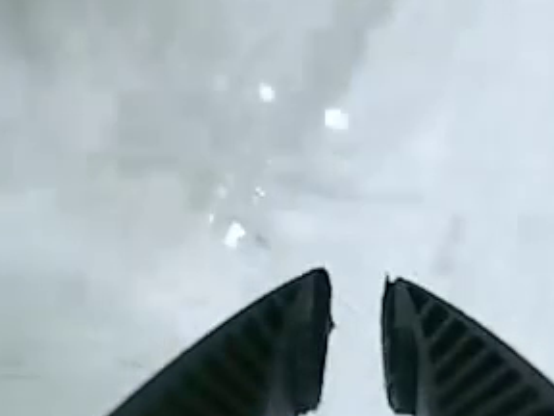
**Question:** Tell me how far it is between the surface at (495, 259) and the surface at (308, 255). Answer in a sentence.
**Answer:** The distance from the surface at (495, 259) to the surface at (308, 255) is 4.8 cm.

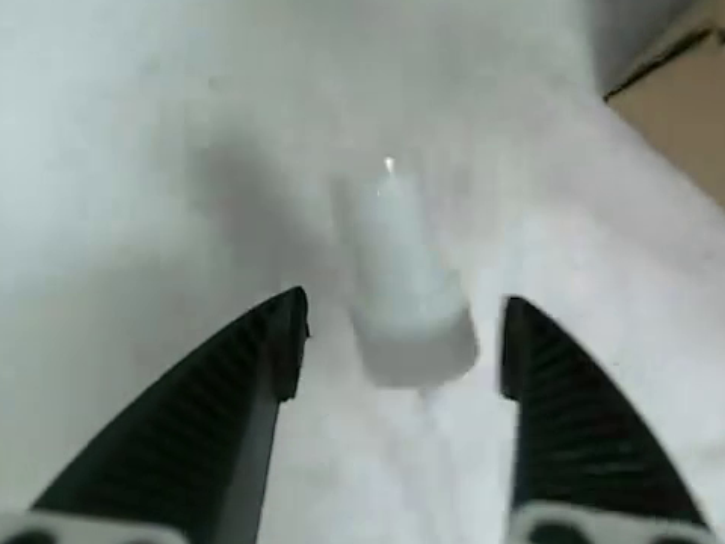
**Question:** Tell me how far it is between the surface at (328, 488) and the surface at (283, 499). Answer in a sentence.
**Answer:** The distance from the surface at (328, 488) to the surface at (283, 499) is 1.3 cm.

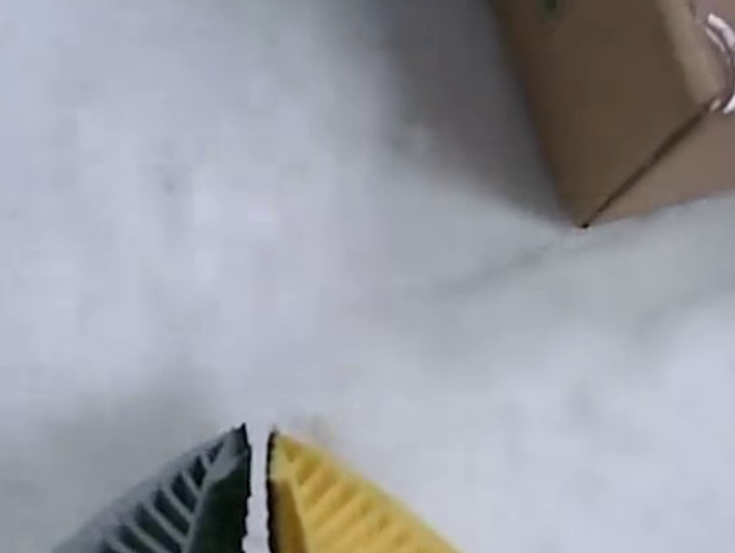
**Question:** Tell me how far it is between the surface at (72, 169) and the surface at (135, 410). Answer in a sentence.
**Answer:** The distance from the surface at (72, 169) to the surface at (135, 410) is 5.6 cm.

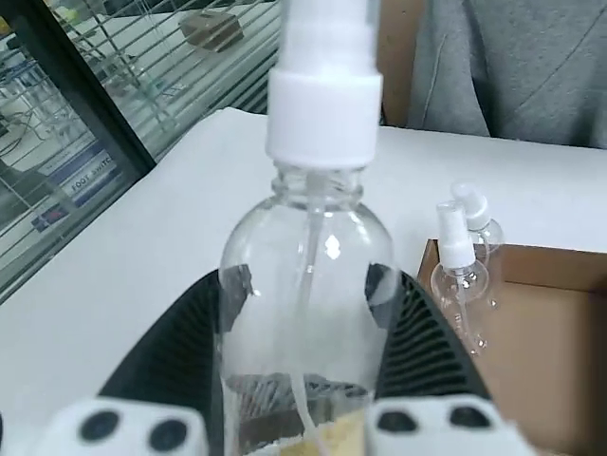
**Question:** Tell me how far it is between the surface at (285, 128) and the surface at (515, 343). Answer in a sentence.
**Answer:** The distance from the surface at (285, 128) to the surface at (515, 343) is 31.0 cm.

